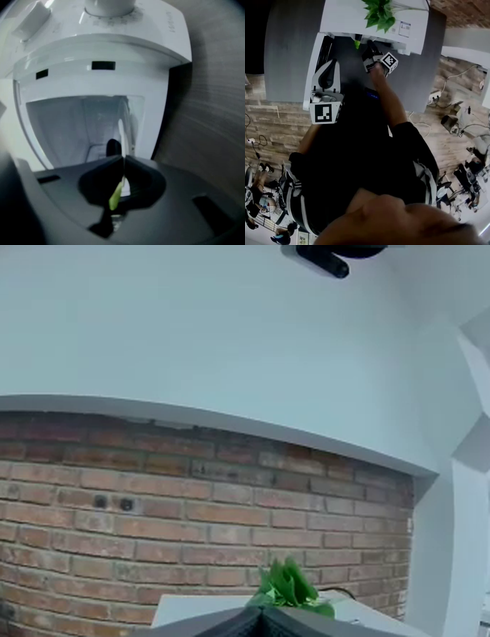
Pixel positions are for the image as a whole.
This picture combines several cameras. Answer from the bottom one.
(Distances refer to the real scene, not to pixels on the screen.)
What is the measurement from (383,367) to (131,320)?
82.1 cm

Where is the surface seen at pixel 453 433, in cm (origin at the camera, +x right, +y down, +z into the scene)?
(78.4, -8.2, 64.4)

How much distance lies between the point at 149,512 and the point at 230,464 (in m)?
0.254

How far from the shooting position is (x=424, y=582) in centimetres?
55.2

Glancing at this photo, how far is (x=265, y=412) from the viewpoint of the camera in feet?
1.737

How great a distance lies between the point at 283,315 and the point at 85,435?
664 mm

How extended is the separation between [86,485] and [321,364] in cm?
72.4

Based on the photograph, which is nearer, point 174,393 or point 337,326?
point 174,393

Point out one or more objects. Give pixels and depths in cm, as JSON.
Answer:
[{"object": "brick wall", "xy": [90, 525], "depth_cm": 46.1}]

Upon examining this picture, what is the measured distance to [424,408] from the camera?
0.753 m

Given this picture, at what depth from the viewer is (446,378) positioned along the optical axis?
2.347 ft

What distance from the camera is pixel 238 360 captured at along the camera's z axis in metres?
0.563

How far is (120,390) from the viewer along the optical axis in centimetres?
46.3

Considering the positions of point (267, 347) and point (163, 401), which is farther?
point (267, 347)

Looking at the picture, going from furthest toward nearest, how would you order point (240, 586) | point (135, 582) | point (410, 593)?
point (410, 593) > point (240, 586) > point (135, 582)

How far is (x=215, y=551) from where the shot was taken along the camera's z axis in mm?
513

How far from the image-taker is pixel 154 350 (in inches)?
20.37

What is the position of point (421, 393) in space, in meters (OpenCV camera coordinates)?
(0.726, -0.244, 0.778)
